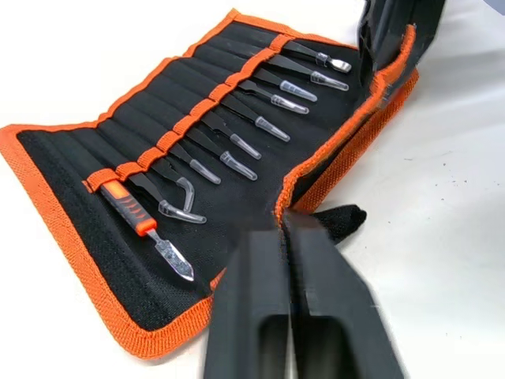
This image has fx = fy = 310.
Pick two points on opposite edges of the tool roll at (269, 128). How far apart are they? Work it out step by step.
Actual size ≈ 18.2 cm
Endpoints: (64, 253), (413, 42)
Apparent size = √((413 - 64)² + (253 - 42)²) = 408 px
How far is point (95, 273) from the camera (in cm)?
12.8
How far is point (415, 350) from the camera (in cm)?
10.7
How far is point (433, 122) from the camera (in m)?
0.163
